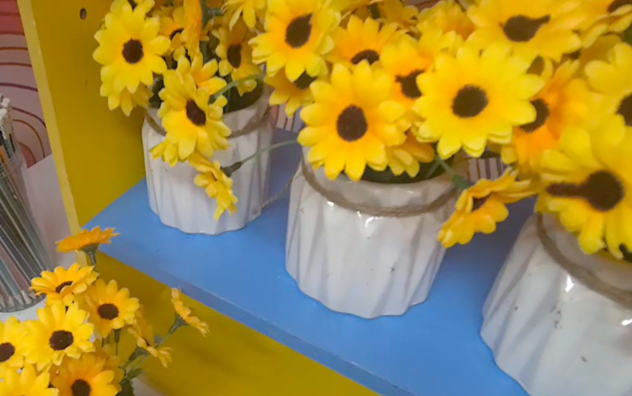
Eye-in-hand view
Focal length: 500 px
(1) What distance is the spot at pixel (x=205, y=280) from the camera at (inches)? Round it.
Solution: 12 inches or so.
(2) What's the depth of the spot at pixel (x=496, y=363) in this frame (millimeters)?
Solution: It's about 290 millimeters away.
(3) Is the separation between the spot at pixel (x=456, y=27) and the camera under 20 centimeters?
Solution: Nope
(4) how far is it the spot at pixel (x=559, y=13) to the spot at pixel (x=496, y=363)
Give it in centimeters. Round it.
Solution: It comes to 16 centimeters.
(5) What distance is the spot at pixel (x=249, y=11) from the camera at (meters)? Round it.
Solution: I'd estimate 0.24 meters.
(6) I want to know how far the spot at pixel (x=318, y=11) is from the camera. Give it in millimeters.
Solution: About 217 millimeters.
